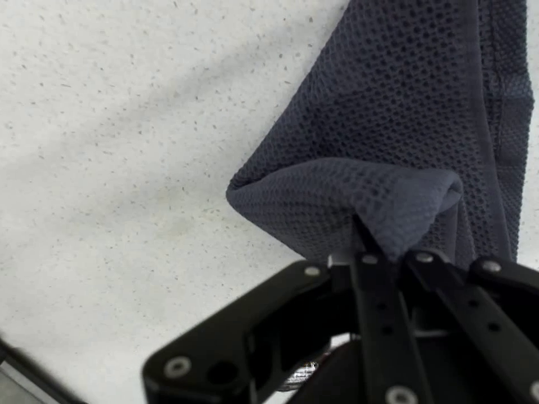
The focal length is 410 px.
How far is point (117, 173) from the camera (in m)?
0.302
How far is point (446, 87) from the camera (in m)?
0.225
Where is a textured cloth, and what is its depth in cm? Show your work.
Position in the image: (393, 146)
Opposite edges: (272, 127), (527, 132)
Apparent size = √((527 - 272)² + (132 - 127)²) = 255 px
True size ≈ 14.9 cm
Depth = focal length × true size / apparent size = 410 × 14.9 / 255 = 24.0 cm
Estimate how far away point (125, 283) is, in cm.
37.2
